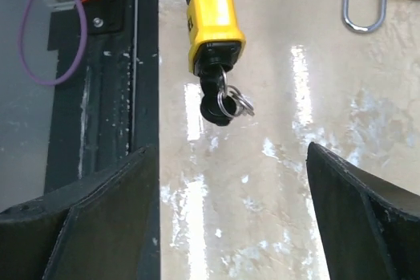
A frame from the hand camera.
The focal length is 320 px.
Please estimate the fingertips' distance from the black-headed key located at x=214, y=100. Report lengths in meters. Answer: My estimate: 0.041 m.
